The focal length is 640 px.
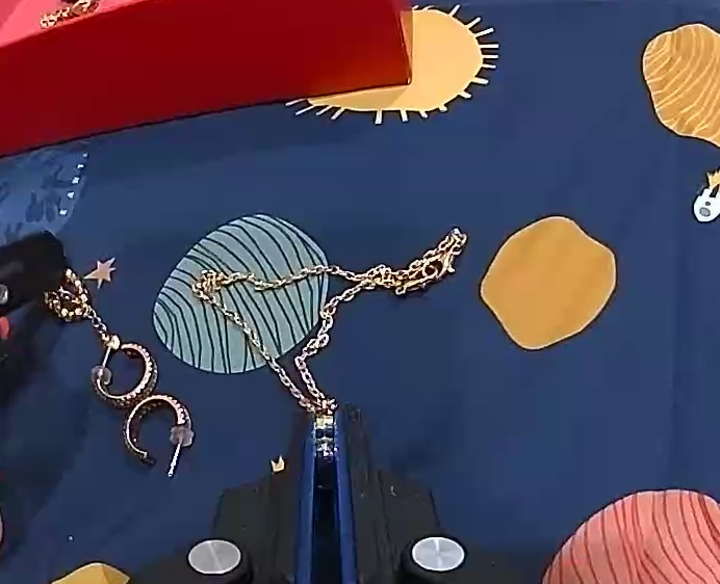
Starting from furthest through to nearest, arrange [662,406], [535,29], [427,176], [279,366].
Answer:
[535,29], [427,176], [279,366], [662,406]

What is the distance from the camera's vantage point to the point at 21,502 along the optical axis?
0.145 m

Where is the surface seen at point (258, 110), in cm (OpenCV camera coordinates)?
(-3.3, -5.9, 20.4)

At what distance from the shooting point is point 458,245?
16.0 cm

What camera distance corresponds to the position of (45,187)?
20.7cm

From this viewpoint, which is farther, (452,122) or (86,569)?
(452,122)

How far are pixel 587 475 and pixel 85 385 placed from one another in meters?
0.127

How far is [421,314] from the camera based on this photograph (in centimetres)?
15.2

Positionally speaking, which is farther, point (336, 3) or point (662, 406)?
point (336, 3)

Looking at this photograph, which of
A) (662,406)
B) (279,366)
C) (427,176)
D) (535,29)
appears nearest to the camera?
(662,406)

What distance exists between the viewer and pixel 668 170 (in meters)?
0.159

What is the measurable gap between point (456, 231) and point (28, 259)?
117mm

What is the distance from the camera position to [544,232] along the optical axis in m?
0.156

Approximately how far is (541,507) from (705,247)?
77mm

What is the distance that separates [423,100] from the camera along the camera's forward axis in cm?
19.0

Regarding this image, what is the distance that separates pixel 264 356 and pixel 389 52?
0.321 feet

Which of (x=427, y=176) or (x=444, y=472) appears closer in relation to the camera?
(x=444, y=472)

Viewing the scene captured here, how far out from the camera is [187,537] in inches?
5.17

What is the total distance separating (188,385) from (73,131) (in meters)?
0.121

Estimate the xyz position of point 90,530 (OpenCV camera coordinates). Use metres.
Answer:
(-0.063, 0.057, 0.137)

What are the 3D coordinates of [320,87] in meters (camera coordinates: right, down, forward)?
(-0.012, -0.065, 0.198)

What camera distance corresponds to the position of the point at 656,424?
0.125 metres

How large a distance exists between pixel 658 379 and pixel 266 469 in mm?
88
